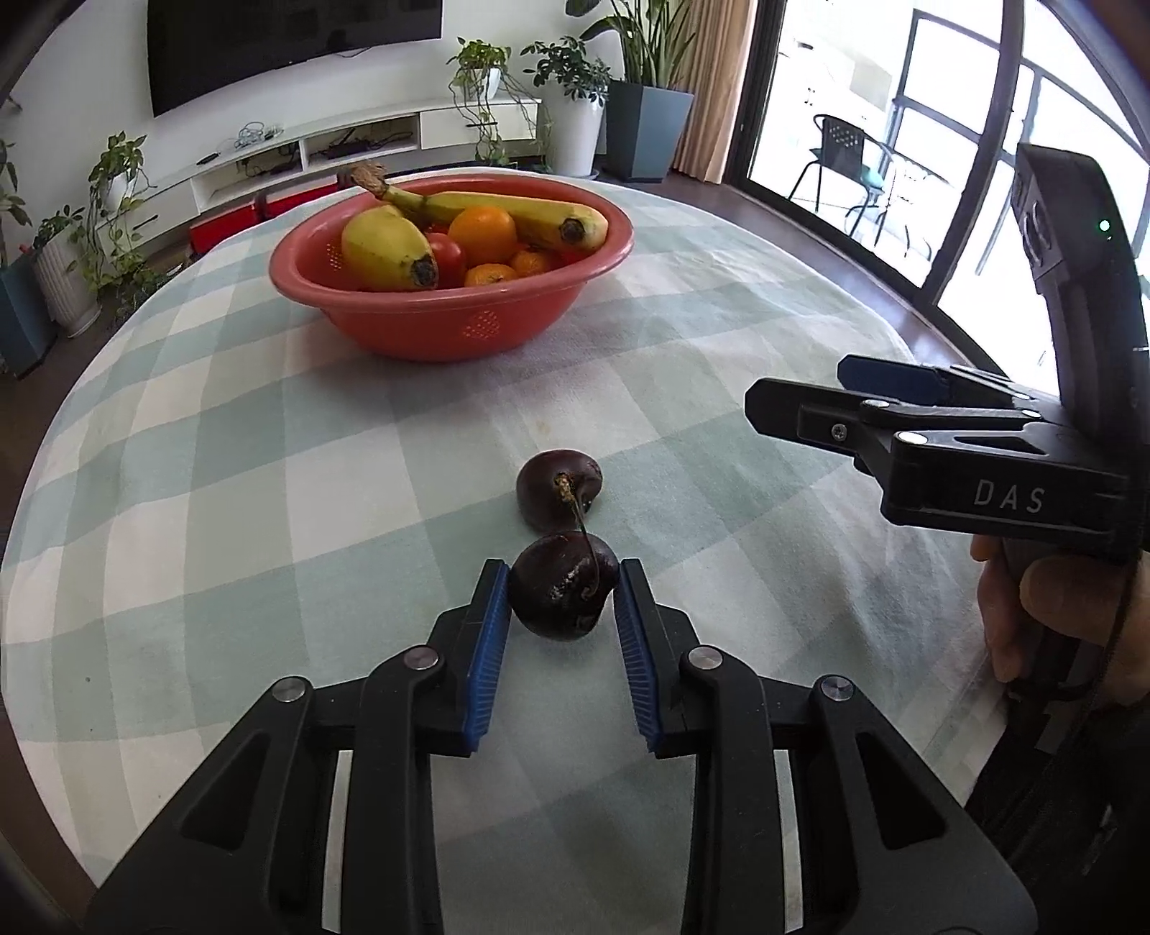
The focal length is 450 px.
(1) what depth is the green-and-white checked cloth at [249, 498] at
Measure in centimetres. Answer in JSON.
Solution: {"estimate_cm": 15.3}
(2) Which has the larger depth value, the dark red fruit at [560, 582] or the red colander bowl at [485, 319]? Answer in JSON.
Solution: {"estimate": "red colander bowl"}
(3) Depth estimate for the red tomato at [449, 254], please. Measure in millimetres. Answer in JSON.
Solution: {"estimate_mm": 196}
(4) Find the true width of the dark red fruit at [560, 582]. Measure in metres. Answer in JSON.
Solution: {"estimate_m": 0.026}
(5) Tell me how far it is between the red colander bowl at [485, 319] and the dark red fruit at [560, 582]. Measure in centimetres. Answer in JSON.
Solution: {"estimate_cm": 11.7}
